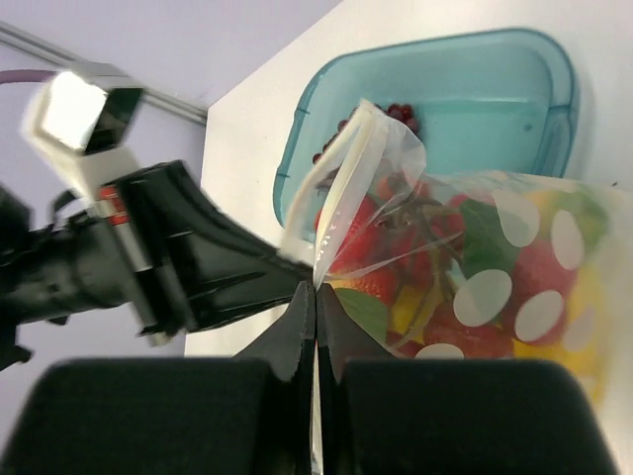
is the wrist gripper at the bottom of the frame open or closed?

closed, or nearly so

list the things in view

gripper, second robot arm, printed plastic bag, teal bin, dark red round items, white table

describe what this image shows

A wrist camera view of a dark gripper at the edge of a clear bag with a colorful fruit-like print, with a second robot arm at left and a teal plastic bin holding dark red round items on a white table.

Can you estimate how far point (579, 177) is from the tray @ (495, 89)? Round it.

around 0.14 metres

